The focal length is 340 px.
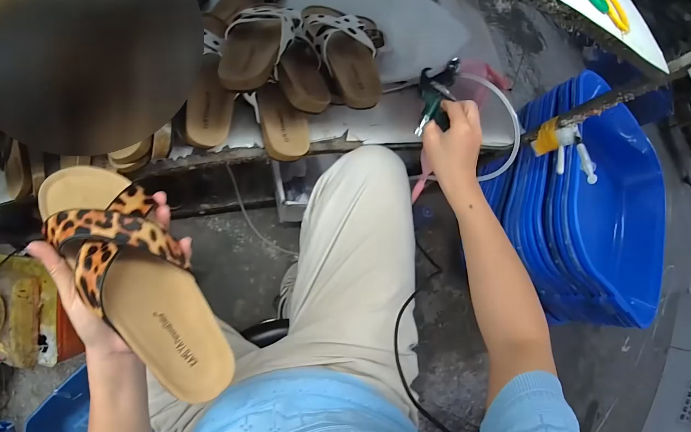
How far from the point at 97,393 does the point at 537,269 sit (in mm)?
822

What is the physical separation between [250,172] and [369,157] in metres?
0.465

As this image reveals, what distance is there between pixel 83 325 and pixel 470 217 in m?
0.418

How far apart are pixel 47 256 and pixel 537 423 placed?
0.413 m

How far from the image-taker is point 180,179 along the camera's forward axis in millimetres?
775

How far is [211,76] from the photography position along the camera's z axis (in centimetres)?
46.3

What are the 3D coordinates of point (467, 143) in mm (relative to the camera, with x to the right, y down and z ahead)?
(151, -91, 392)

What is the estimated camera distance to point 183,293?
0.250m

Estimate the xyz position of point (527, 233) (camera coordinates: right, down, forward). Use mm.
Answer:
(411, 26, 682)

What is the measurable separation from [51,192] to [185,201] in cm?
64.2

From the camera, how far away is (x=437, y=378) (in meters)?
1.022

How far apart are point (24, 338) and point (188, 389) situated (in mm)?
584

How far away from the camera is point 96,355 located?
211 mm

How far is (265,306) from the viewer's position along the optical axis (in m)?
0.927

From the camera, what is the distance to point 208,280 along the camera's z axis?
888 millimetres

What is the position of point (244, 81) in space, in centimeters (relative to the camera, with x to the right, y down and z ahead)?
(-12.8, -18.3, 41.3)

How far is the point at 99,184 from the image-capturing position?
0.229 meters

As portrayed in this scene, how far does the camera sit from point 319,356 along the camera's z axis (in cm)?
41.7
